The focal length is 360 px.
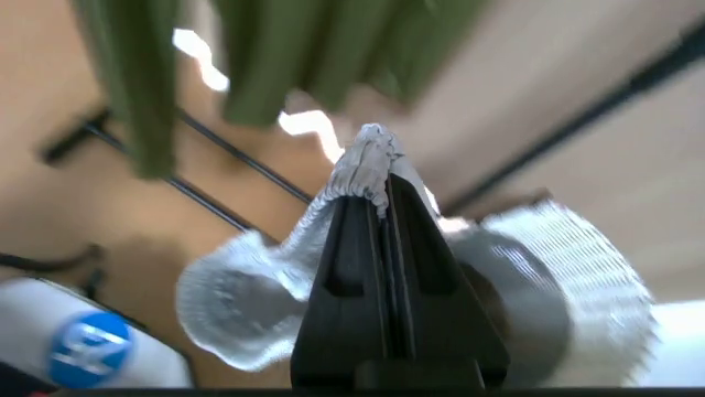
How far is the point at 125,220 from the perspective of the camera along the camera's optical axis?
2.522ft

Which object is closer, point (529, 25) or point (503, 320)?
point (529, 25)

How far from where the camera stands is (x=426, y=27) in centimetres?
59.1

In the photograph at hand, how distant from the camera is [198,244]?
0.81 meters

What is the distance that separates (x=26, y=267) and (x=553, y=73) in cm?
100.3

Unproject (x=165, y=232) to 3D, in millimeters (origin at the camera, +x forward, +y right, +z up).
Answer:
(794, -405, -73)

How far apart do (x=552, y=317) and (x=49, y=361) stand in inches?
35.50

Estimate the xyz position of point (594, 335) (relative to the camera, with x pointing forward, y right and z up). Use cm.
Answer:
(67.7, 46.6, -26.0)

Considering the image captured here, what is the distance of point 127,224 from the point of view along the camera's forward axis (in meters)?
0.77

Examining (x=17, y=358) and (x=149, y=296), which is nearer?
(x=17, y=358)

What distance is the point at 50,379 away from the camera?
496 mm

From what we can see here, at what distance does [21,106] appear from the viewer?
735 millimetres

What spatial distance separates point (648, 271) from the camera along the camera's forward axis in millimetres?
892

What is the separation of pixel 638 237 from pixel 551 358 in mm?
377

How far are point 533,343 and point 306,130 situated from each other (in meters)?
0.73

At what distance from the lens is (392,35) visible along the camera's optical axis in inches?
24.91

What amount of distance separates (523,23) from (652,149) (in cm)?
36.5

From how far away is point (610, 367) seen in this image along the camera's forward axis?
0.59 metres

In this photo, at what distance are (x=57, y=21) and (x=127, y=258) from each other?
1.833 ft

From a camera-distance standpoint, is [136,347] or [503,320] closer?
[136,347]

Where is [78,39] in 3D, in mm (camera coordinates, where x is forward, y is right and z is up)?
(814, -618, 365)
